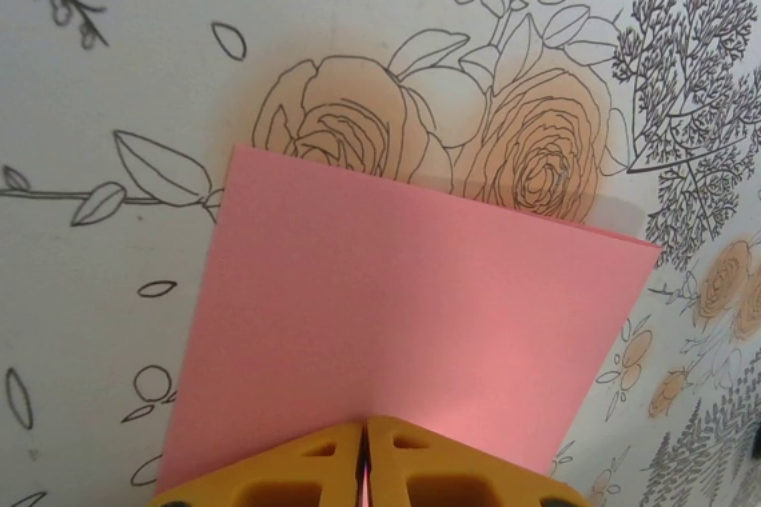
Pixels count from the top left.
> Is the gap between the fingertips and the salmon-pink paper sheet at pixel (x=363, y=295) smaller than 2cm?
No
